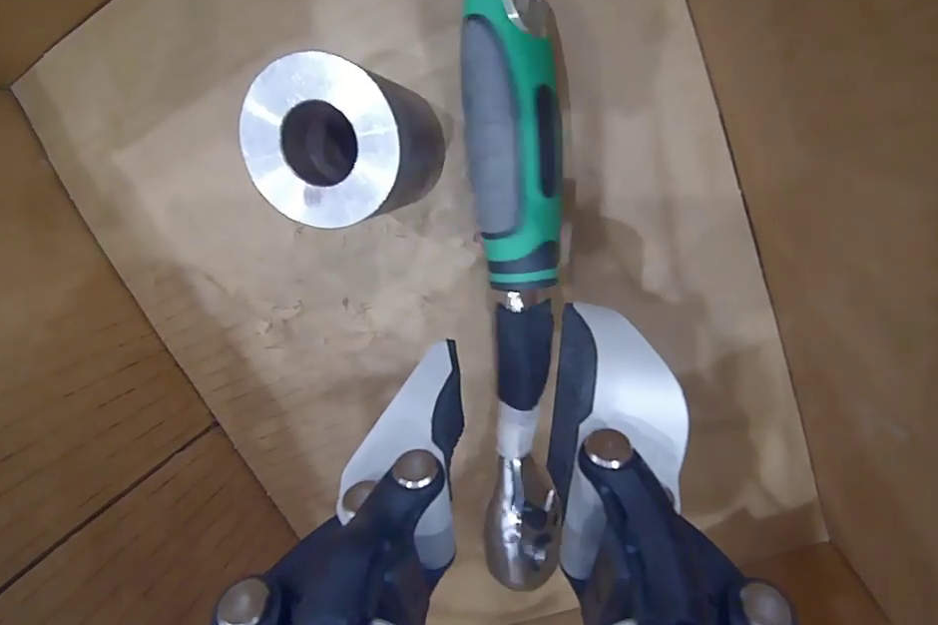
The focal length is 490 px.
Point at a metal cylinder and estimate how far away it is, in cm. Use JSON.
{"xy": [377, 136], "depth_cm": 11.0}
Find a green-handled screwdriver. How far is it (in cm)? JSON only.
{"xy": [506, 30], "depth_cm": 10.9}
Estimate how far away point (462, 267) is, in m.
0.175
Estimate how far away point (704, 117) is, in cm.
15.3
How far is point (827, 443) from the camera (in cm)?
16.4
